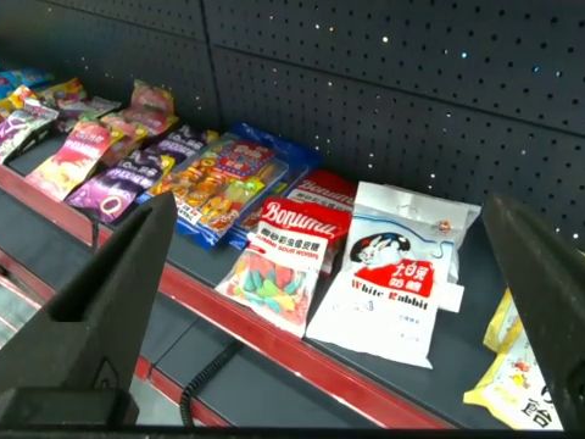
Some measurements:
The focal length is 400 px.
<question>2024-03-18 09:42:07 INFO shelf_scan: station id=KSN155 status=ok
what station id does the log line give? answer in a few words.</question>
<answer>KSN155</answer>
<question>Is the point at (182,323) more remote from the camera than the point at (399,61)?</question>
<answer>Yes</answer>
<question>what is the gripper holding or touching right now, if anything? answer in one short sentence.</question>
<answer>the gripper isn't holding anything.</answer>
<question>Judging by depth only, is the white bag at (397,287) nearer to the viewer than the point at (282,103)?</question>
<answer>Yes</answer>
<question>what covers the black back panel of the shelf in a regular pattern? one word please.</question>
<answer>holes</answer>
<question>What is the depth value of the point at (105,76)? (Unit: cm) Roughly is fine.</question>
<answer>88</answer>
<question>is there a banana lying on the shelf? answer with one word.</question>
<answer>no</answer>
